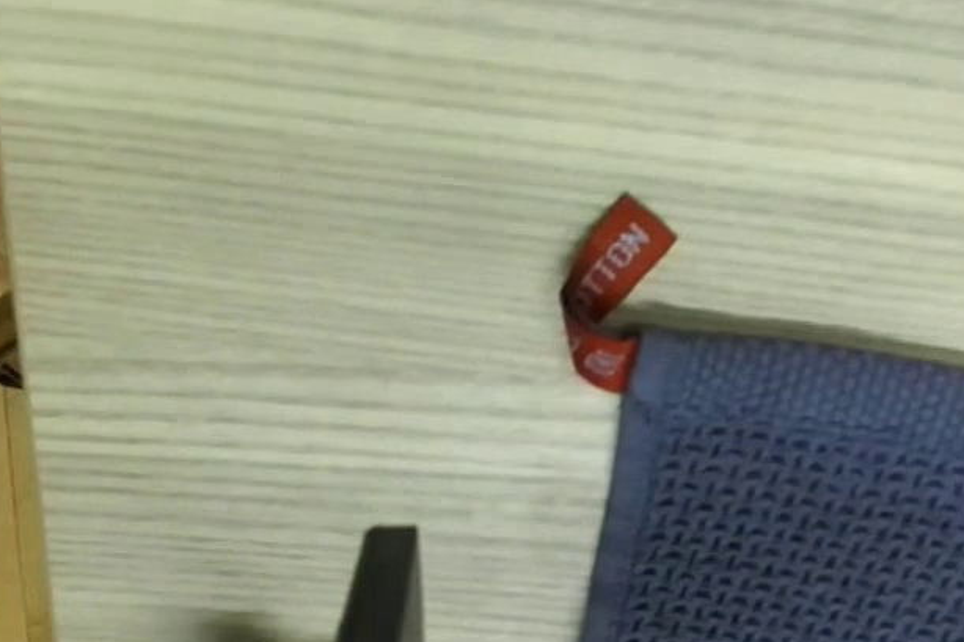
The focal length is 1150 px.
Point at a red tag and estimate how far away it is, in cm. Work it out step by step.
Location: (625, 247)
Opposite edges: (582, 375), (638, 202)
Apparent size = sqrt((638 - 582)**2 + (375 - 202)**2) = 182 px
Real size ~ 3.4 cm
Distance from the camera = focal length * real size / apparent size = 1150 * 3.4 / 182 = 21.5 cm
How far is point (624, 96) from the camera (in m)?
0.202
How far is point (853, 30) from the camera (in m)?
0.196
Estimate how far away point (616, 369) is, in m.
0.217
